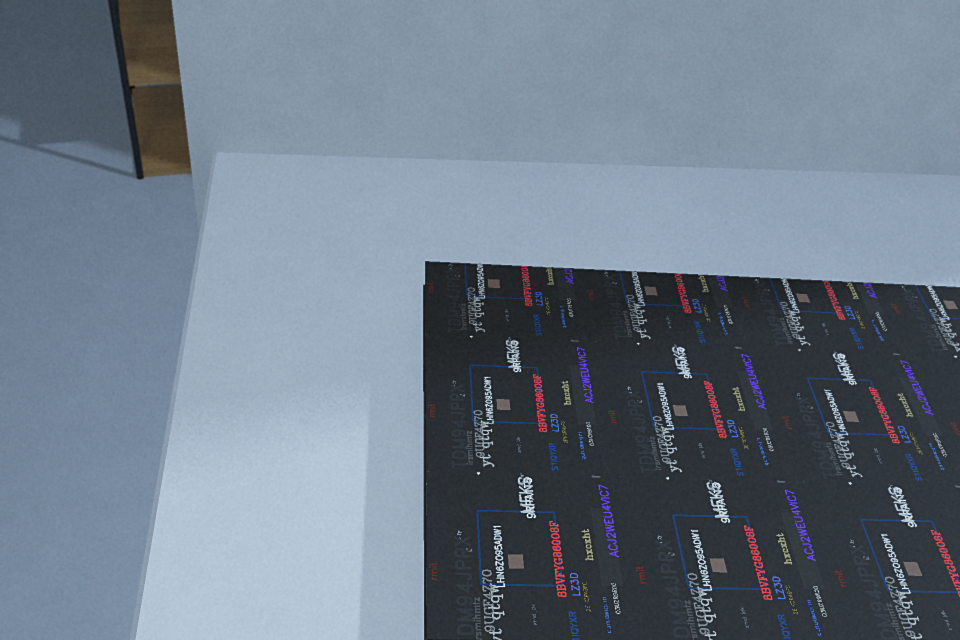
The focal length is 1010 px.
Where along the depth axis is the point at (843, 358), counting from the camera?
Approximately 14.8 in.

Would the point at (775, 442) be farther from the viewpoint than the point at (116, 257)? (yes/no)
No.

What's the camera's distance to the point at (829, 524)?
Approximately 12.5 in.

